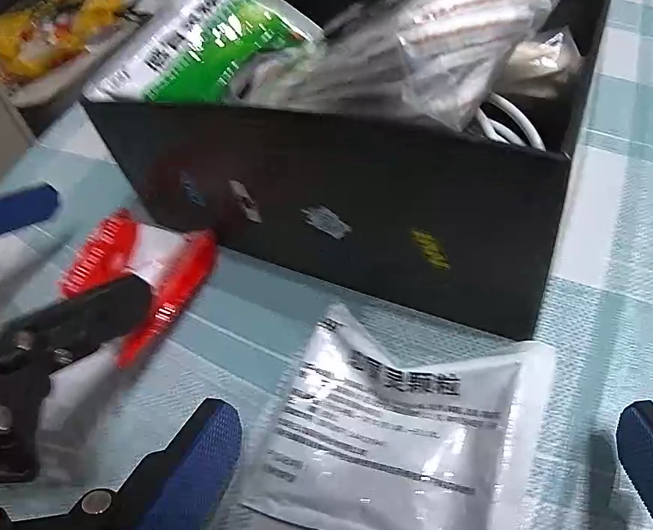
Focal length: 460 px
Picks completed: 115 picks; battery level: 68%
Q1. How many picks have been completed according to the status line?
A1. A total of 115 picks have been completed.

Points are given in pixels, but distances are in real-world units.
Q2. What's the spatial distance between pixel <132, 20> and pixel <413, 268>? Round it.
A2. 100 cm

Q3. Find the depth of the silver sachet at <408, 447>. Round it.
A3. 12 cm

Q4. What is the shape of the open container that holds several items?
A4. The open container is rectangular.

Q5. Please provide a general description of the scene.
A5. A black box filled with plastic-wrapped items, a green-and-white packet and a white looped cord stands on a blue-green and white checked cloth. In front of it lie a silvery-white sachet with dark printed text and a red-and-white packet. Black and blue gripper parts are visible at the left and right edges, and some yellow packaging appears in the upper left corner.

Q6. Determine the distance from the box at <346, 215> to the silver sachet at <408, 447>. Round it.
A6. 7 cm

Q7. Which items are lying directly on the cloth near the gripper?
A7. A silvery-white sachet and a red-and-white packet.

